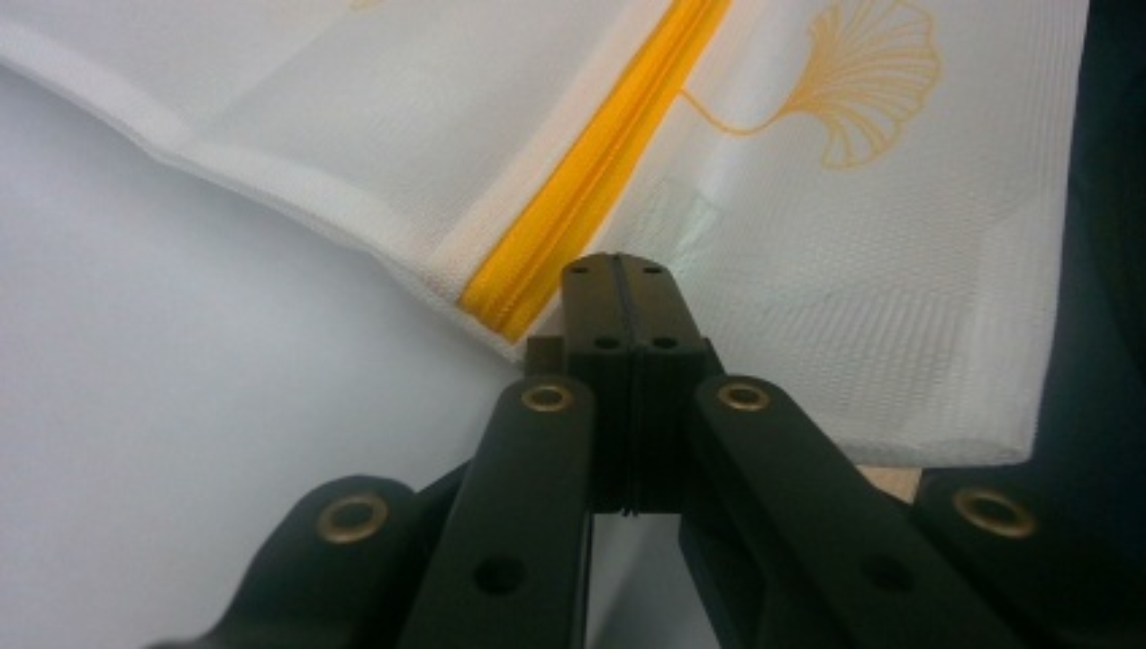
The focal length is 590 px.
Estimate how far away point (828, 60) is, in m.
0.141
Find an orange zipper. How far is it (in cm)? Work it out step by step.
Location: (595, 169)
Endpoints: (575, 140), (628, 178)
Size in pixels = √((628 − 575)² + (178 − 140)²) = 65 px
Actual size ≈ 1.4 cm
Depth = focal length × actual size ÷ size in pixels = 590 × 1.4 ÷ 65 = 12.7 cm
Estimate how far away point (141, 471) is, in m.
0.100
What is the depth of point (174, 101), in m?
0.126
